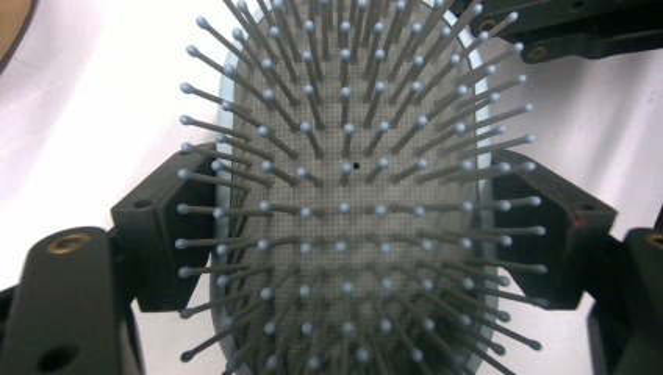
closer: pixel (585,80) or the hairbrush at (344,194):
The hairbrush at (344,194).
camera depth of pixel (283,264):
8.6 cm.
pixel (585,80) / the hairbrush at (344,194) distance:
13.4 cm.
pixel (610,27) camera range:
11.1 cm.
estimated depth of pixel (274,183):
8.9 cm.
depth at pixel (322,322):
8.2 cm.
